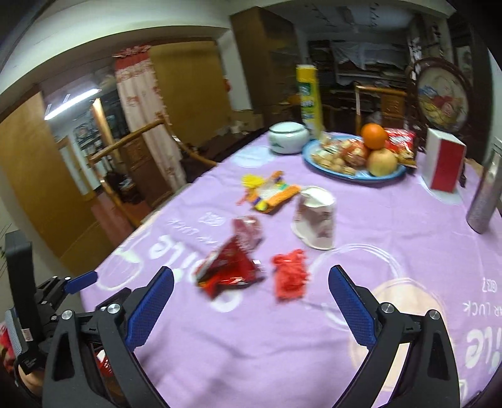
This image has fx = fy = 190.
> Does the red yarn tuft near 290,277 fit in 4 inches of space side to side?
Yes.
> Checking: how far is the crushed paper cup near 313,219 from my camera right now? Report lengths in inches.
11.4
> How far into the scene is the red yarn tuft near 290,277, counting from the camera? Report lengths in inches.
9.4
